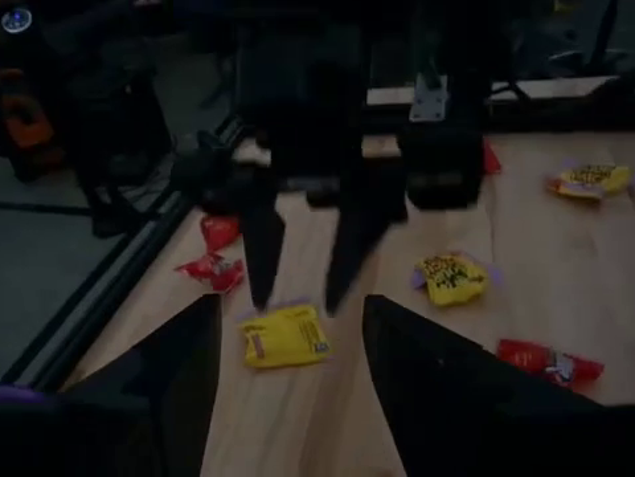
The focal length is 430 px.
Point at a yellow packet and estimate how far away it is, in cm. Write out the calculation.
Position in the image: (283, 335)
Edges: (246, 342), (323, 330)
Apparent span = √((323 - 246)² + (342 - 330)²) = 78 px
True span ≈ 7.4 cm
Depth = focal length · true span / apparent span = 430 · 7.4 / 78 = 40.8 cm
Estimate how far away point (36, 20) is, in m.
1.641
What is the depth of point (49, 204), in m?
2.451
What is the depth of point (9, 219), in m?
2.415
